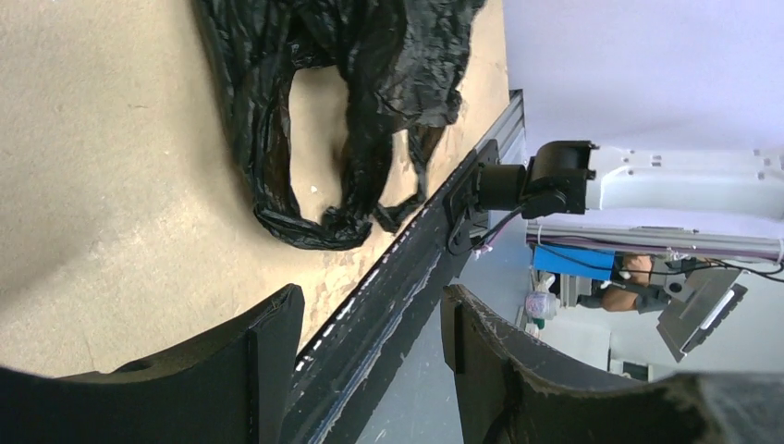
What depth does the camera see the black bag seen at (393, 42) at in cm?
19.4 cm
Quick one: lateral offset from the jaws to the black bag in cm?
0.6 cm to the right
